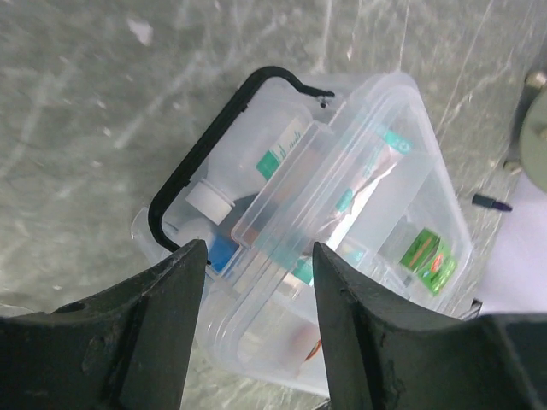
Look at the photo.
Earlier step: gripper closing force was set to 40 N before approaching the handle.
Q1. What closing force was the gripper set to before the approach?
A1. 40 N

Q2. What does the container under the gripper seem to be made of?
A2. It seems to be made of clear, translucent plastic.

Q3. Along the direction of approach, how far does the box @ <359, 196> lie ahead of the tips?
A3. 1.4 inches.

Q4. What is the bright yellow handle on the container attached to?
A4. The handle is black rather than yellow, and it is attached to the clear plastic container.

Q5. Determine the left-right offset of the box @ <359, 196> from the fingertips.
A5. Right 1.7 inches.

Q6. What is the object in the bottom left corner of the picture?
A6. It is one of the gripper's black fingers.

